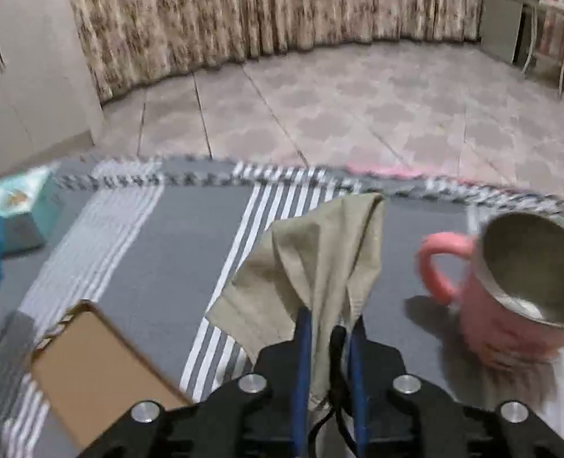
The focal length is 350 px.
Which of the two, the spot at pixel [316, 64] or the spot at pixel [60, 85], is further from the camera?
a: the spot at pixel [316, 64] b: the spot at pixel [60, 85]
a
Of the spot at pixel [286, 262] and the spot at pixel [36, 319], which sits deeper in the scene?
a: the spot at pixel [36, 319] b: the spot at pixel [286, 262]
a
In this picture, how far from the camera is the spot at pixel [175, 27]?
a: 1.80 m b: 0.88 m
a
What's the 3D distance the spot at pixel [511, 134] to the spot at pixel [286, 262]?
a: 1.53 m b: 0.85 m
a
